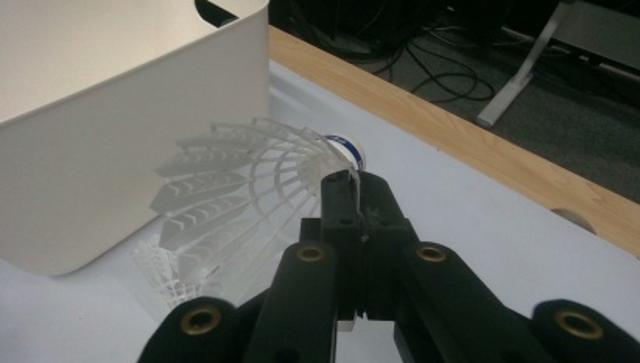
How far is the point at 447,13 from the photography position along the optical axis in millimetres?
1970

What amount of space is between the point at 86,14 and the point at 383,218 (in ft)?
1.225

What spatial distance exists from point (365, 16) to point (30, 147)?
150.9 cm

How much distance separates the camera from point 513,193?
0.348m

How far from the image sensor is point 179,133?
253mm

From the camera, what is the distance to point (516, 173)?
1.297 feet

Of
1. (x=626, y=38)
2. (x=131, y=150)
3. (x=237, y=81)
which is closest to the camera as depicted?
(x=131, y=150)

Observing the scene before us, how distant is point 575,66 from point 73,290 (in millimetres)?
2147

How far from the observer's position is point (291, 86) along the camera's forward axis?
1.424ft

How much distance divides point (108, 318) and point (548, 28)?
1.692 m

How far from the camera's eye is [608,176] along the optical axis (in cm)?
126.3

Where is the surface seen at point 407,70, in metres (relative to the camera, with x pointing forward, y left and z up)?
(1.608, -0.414, 0.525)

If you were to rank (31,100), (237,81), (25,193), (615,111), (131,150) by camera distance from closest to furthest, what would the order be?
(25,193), (131,150), (237,81), (31,100), (615,111)

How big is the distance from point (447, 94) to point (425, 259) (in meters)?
1.594

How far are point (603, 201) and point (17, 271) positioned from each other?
0.566 meters

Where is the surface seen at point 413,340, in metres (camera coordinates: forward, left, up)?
(0.067, -0.019, -0.032)

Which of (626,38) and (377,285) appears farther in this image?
(626,38)

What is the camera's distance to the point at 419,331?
2.55 inches

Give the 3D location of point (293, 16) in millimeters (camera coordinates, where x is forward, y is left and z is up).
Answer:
(1451, 114, 711)

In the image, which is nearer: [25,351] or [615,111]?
[25,351]

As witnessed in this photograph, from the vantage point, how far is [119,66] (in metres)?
0.367

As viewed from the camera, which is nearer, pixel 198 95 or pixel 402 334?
pixel 402 334

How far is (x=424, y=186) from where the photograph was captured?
34.6 centimetres
